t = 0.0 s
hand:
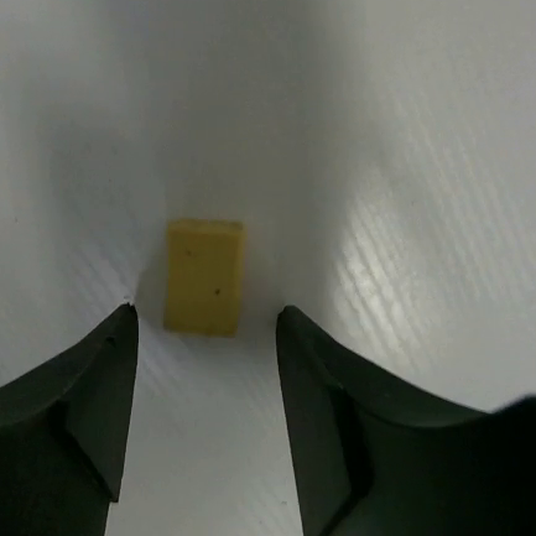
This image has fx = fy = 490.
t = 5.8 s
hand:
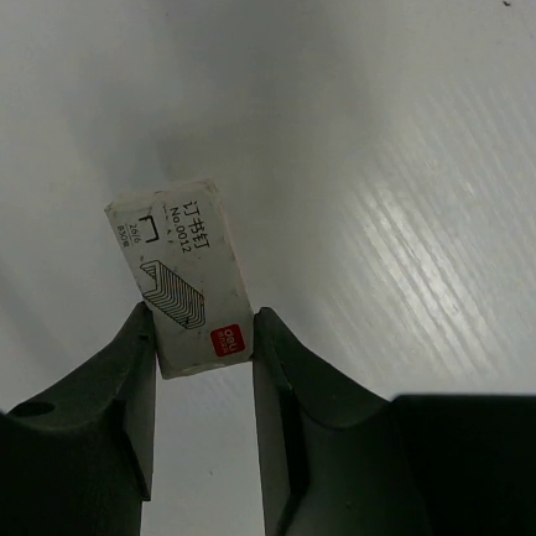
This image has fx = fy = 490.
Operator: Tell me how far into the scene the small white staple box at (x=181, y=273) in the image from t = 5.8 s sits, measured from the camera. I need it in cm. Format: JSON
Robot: {"value_cm": 13.4}
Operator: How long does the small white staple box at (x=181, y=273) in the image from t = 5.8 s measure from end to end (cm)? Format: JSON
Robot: {"value_cm": 5.2}
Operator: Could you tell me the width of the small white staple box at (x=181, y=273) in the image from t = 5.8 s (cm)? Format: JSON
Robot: {"value_cm": 2.8}
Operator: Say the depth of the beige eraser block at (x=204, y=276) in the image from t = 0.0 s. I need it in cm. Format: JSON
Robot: {"value_cm": 13.8}
